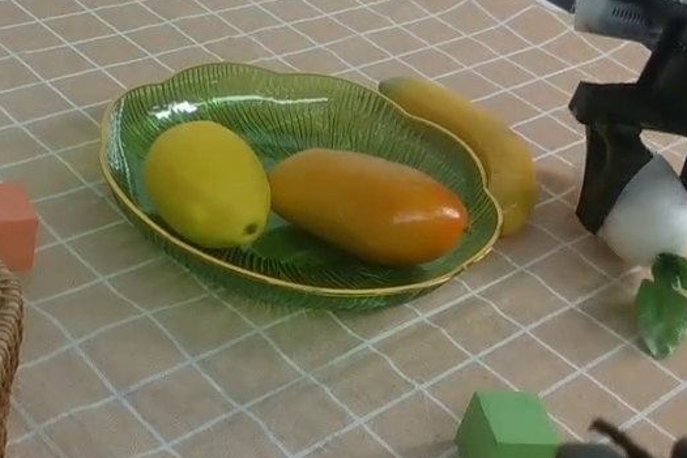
Q: How wide does the hand have to open to take the lemon in centimeters? Number only.
A: 6.8
Q: How much distance separates the camera from the lemon in centimeters? Number only.
A: 69.5
